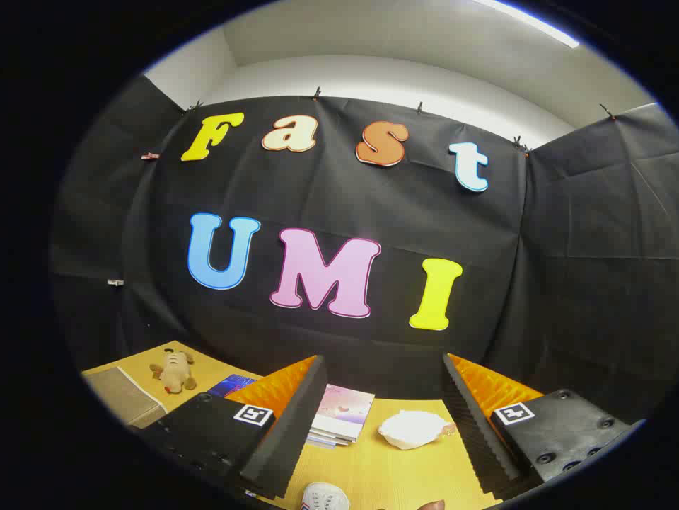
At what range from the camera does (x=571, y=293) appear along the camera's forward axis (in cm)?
52.7

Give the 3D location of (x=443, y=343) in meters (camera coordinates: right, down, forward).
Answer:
(0.416, 0.425, 0.822)

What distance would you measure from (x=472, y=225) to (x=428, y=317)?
0.487 meters

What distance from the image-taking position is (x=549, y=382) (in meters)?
0.494

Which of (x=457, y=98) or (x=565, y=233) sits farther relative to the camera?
(x=457, y=98)

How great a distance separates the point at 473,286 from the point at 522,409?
93.6 cm

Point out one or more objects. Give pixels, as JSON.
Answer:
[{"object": "wooden table", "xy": [390, 472]}, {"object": "plush toy", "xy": [173, 370]}, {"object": "grey mat", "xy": [117, 397]}, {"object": "white shoe", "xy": [326, 497]}]

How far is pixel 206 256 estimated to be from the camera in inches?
34.85

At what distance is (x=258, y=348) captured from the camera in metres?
0.842

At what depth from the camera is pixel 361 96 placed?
3.129 feet

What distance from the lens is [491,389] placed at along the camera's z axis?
3.00 inches

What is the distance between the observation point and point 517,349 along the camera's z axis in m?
0.726

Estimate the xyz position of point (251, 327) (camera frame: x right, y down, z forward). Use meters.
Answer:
(-0.368, 0.322, 0.851)

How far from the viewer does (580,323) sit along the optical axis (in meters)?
0.449

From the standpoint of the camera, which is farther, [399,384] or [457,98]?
[457,98]

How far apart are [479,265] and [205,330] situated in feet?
4.107

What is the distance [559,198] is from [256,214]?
4.250 ft
